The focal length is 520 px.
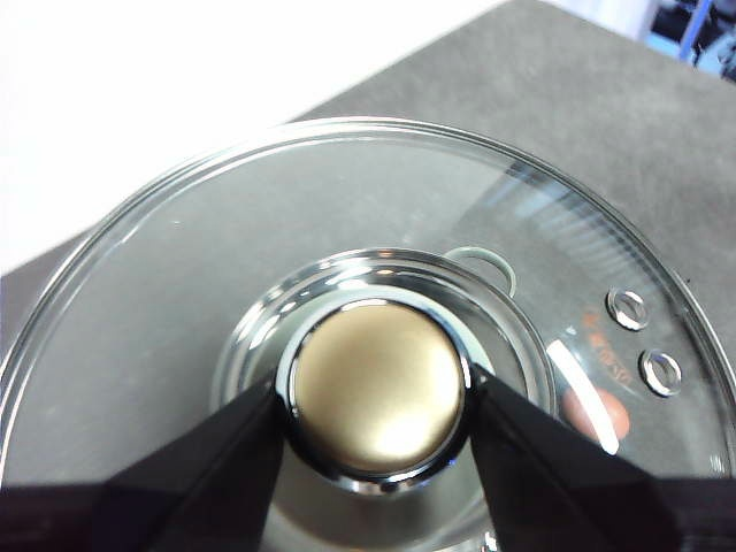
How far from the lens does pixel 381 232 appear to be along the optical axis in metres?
0.581

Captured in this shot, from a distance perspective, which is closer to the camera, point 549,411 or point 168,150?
point 549,411

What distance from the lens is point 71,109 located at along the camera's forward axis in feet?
1.786

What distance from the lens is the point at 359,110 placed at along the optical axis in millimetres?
762

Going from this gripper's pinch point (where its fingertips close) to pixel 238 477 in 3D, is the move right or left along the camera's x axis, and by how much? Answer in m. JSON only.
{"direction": "left", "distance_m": 0.025}

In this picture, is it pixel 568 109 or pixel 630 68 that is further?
pixel 630 68

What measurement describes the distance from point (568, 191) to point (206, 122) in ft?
1.844

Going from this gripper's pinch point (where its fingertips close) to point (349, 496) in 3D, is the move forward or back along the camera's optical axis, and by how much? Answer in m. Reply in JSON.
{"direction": "back", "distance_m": 0.020}

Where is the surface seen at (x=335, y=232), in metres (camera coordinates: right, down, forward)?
(-0.045, -0.048, 0.567)

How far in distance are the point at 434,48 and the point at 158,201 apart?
75.3 centimetres

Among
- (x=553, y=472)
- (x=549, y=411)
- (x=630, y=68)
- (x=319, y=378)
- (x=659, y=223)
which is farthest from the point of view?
(x=630, y=68)

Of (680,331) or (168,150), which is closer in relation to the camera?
(680,331)

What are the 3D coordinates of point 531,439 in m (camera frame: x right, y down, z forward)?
(0.027, 0.028, 0.091)

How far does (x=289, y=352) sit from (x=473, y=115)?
70.3 cm

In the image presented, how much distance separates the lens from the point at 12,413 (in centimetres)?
16.3

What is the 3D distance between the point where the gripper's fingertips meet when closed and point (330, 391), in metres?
0.030

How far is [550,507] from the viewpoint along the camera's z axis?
8.2 cm

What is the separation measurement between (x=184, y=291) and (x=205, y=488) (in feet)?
1.472

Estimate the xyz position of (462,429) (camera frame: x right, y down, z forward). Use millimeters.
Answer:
(17, 30, 104)

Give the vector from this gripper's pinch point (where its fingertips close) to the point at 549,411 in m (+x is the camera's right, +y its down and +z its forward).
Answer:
(0.072, 0.029, 0.086)

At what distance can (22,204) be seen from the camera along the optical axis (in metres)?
0.570

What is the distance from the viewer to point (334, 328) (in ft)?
0.366

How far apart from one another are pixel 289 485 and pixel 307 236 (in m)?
0.453

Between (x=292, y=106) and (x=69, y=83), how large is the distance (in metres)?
0.297

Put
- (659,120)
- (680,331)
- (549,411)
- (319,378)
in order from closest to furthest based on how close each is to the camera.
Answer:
(319,378) < (680,331) < (549,411) < (659,120)

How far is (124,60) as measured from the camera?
549 mm

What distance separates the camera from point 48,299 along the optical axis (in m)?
0.170
